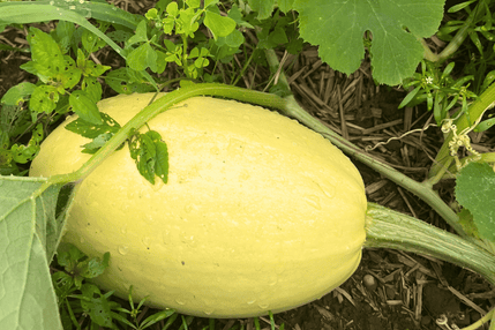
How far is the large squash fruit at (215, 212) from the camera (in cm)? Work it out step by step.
Edge pixels: (29, 172), (361, 175)
True size ~ 20.2 cm
Apparent size = sqrt((361 - 29)**2 + (175 - 172)**2) = 332 px
Focal length ~ 680 px
Distance from the camera = focal length * true size / apparent size = 680 * 20.2 / 332 = 41.4 cm
